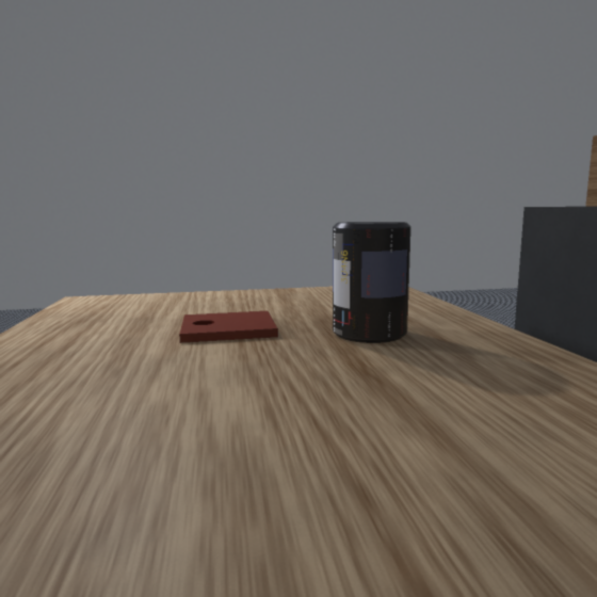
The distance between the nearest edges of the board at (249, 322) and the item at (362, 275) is 54 millimetres.
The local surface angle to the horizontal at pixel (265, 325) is 2 deg.
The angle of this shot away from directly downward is 79 deg.
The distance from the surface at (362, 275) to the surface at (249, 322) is 133 millimetres.
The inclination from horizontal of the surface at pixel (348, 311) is 90 deg.
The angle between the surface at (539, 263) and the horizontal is 90 deg.
